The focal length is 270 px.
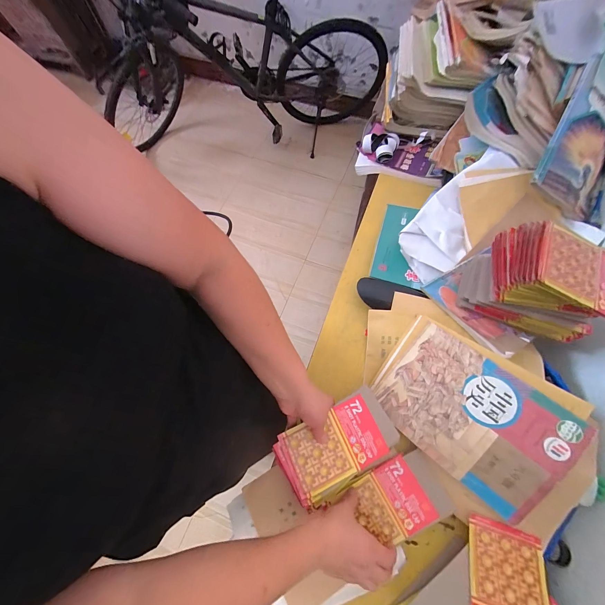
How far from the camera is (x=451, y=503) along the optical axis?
0.42m

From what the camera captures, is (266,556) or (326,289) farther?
(326,289)

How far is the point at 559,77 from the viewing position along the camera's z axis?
1.711 ft

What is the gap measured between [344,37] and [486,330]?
1.78 metres

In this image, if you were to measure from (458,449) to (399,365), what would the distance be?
14.9 centimetres

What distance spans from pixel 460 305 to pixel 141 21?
167.3 centimetres

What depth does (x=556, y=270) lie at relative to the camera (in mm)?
365

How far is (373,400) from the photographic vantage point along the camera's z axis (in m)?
0.47

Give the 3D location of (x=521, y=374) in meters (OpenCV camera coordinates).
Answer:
(0.347, 0.115, 0.430)

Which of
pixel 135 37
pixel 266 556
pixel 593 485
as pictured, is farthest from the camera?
pixel 135 37

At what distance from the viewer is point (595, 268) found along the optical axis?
378mm

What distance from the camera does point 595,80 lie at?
0.53m

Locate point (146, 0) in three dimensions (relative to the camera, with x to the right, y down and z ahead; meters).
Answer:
(-0.567, -1.097, 0.986)

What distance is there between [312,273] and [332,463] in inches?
45.18

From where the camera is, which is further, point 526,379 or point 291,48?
point 291,48

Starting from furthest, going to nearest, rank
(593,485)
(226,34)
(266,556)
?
1. (226,34)
2. (593,485)
3. (266,556)

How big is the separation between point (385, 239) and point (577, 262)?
13.09 inches

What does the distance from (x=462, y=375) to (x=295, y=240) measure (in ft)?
4.16

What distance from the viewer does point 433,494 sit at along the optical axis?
42.9cm

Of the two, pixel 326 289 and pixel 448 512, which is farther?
pixel 326 289

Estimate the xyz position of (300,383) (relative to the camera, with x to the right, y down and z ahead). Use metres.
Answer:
(-0.003, 0.107, 0.357)

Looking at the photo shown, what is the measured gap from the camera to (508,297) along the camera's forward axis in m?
0.40

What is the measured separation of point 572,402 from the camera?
0.40 m
